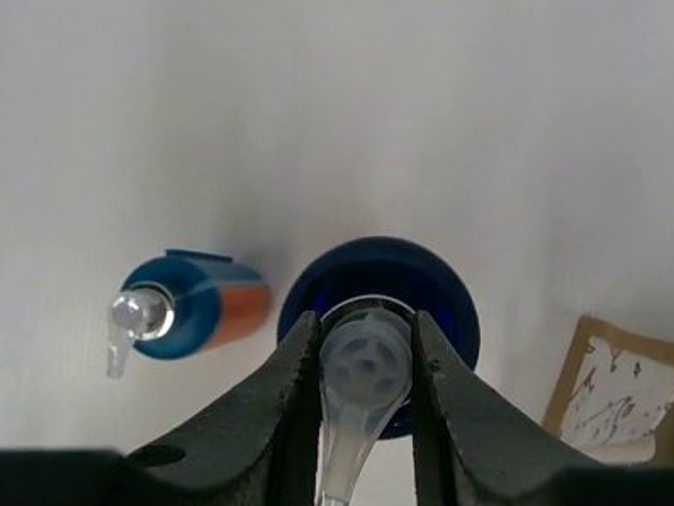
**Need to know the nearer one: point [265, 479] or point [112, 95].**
point [265, 479]

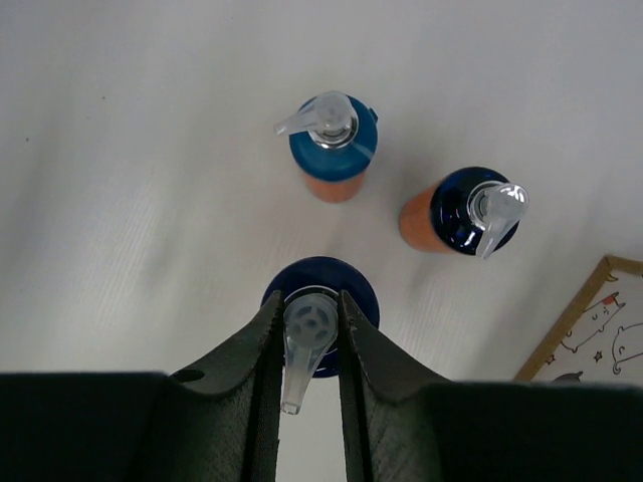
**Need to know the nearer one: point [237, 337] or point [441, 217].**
point [237, 337]

